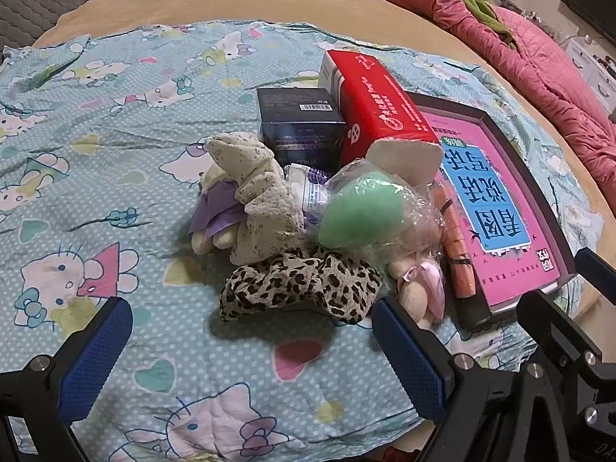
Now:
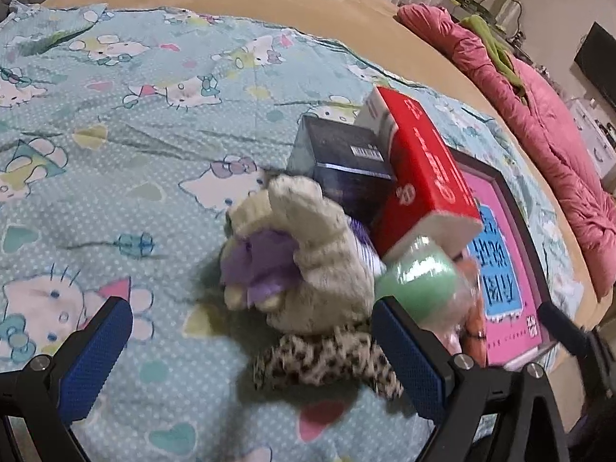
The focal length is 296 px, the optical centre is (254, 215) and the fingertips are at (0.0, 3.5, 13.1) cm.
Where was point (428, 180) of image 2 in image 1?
[372, 115]
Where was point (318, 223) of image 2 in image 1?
[240, 157]
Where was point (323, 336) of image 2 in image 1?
[271, 262]
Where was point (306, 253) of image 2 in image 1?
[241, 188]
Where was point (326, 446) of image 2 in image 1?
[308, 387]
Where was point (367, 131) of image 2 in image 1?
[320, 90]
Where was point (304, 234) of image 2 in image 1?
[235, 172]
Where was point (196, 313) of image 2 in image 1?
[174, 265]
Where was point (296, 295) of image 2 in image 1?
[245, 229]
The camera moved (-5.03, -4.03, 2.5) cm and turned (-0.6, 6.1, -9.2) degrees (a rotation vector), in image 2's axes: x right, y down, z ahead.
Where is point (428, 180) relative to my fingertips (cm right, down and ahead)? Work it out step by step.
Match in image 1: (372, 115)
Lens distortion: too large to triangulate
Depth ≈ 19.4 cm
Right of the camera ≈ 13.1 cm
Down from the camera ≈ -2.7 cm
From the fingertips = (right, down, depth) − fingertips = (13.1, -2.7, 19.4) − (0.0, 3.5, 13.1) = (13.1, -6.2, 6.3) cm
Between the fingers? no
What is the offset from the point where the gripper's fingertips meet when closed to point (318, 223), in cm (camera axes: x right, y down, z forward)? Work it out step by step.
Match in image 1: (240, 157)
Lens distortion: small
Without the rotation = (240, 157) rotated by (0.6, -6.1, 9.2) degrees = (218, 149)
Disparity in x = 218 − 318 = -100 px
Pixels from centre = 218 − 254 = -36 px
Depth = (focal length × move right − pixels from centre × move ahead) / disparity = (296 × (-5.03) − (-36) × 2.5) / (-100) = (-1488.88 − (-90)) / (-100) = -1398.88 / (-100) = 14.0 cm
Right of the camera = (x − centre x) × depth / focal length = (318 − 254) × 14.0 / 296 = 3.0 cm
Down from the camera = (y − centre y) × depth / focal length = (223 − 215) × 14.0 / 296 = 0.4 cm
From the fingertips = (right, down, depth) − fingertips = (3.0, 0.4, 14.0) − (0.0, 3.5, 13.1) = (3.0, -3.1, 0.9) cm
Between the fingers? no
